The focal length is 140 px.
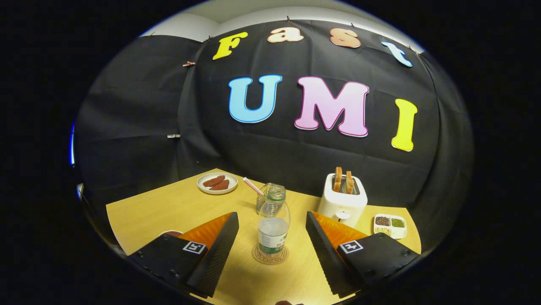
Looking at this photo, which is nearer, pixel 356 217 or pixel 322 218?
pixel 322 218

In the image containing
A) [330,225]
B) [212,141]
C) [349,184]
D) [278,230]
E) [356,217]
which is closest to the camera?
[330,225]

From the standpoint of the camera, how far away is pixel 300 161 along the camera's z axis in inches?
25.02

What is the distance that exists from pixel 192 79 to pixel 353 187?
133.3cm

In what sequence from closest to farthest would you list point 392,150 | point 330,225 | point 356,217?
point 330,225 → point 356,217 → point 392,150

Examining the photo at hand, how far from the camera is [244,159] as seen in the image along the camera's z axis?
2.501ft

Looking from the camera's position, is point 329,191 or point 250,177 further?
point 250,177

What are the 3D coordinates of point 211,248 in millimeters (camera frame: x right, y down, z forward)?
(-44, 73, 70)

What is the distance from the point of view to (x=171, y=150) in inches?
35.17

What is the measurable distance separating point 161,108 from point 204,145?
527 mm

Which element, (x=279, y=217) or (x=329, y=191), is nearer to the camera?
(x=279, y=217)

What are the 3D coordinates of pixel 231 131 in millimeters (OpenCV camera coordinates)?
(-245, -173, 758)

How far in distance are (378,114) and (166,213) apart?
97.9 cm

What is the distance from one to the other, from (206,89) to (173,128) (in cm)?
44.6

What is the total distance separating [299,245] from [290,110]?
606 millimetres

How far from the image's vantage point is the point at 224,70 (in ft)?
2.321

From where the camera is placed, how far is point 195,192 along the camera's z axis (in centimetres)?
52.8

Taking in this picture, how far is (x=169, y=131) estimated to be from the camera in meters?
0.847

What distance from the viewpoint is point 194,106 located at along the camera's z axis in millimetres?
855

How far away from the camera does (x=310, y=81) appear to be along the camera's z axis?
1.796 feet

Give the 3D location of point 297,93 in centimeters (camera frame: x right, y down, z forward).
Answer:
(11.1, -34.9, 58.1)

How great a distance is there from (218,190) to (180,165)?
0.697m

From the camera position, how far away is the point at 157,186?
78.4 cm
